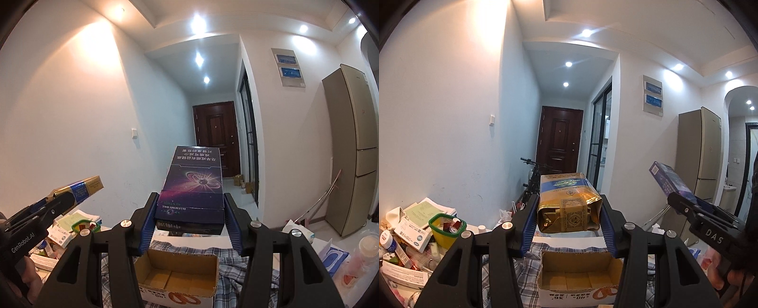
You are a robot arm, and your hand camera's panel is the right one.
**Along the viewing direction, how far away is the point at 570,148 (centimetres)? Format: JSON**
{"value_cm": 416}

**What's the camera depth reading for the open cardboard box at 579,272 (centimetres)? Format: JSON**
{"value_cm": 33}

**How much farther from the viewer is the point at 636,116 than the gold-and-blue pack at 569,209 (centimetres)? Format: JSON**
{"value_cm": 140}

